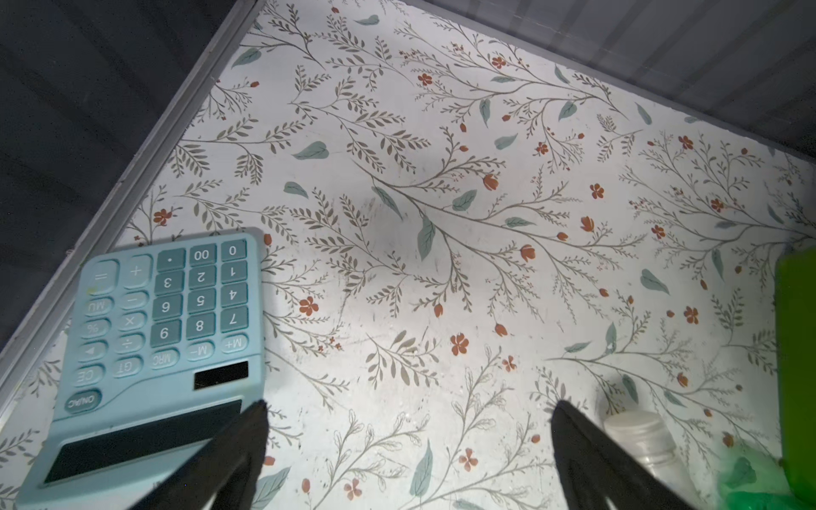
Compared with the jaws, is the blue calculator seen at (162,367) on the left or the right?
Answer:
left
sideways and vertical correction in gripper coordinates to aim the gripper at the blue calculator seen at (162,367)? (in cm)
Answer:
left: 15.9 centimetres, down: 5.8 centimetres
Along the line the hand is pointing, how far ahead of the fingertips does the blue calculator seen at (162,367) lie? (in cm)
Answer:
7.7 centimetres
